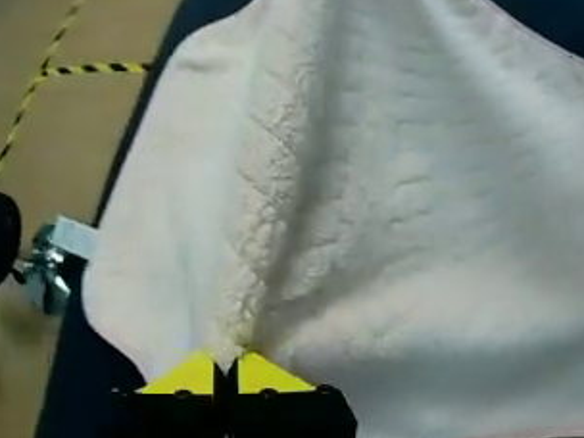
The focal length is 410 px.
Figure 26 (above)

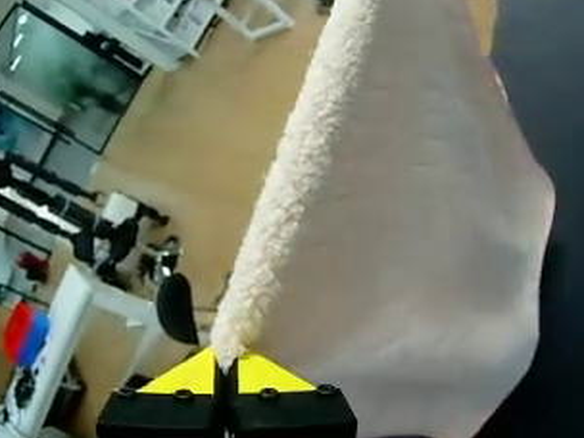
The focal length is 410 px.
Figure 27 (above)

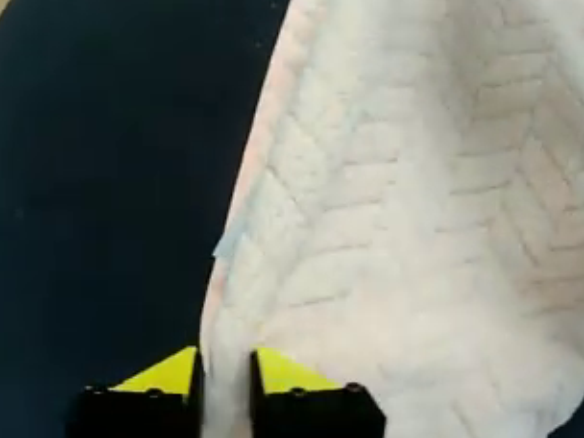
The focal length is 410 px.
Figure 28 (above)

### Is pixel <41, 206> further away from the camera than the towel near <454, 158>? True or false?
True

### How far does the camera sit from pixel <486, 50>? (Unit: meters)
Approx. 0.15 m

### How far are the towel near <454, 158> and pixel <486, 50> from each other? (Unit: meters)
Approx. 0.05 m

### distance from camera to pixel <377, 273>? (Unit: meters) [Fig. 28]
Approx. 0.15 m

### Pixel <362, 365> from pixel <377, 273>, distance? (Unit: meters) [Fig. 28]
Approx. 0.03 m

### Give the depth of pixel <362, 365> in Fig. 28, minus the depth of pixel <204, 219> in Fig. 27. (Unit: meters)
-2.33 m

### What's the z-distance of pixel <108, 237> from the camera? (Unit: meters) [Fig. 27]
Approx. 2.54 m

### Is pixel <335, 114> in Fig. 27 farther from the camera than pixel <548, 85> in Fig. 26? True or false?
False

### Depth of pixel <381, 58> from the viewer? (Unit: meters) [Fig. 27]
Approx. 0.14 m

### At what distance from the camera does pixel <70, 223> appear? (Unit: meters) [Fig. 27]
Approx. 2.55 m

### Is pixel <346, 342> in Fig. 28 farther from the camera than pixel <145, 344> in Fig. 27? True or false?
False

